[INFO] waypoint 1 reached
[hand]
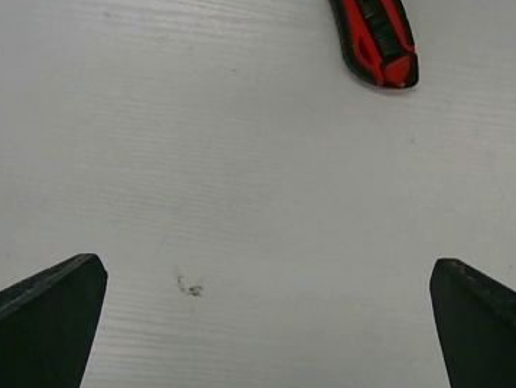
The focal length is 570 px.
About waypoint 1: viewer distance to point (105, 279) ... 15.4cm
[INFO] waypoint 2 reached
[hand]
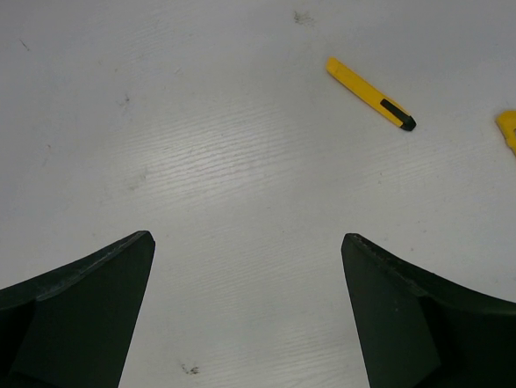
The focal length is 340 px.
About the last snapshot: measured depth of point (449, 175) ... 31.1cm
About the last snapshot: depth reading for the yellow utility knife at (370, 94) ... 31.9cm
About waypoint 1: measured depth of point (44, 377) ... 11.6cm
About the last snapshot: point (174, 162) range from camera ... 33.8cm
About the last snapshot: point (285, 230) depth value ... 32.2cm
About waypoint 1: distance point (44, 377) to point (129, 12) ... 24.5cm
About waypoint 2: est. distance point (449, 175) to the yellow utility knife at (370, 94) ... 10.2cm
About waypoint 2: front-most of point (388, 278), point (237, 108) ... point (388, 278)
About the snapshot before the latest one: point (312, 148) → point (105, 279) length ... 19.7cm
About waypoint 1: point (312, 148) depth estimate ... 33.0cm
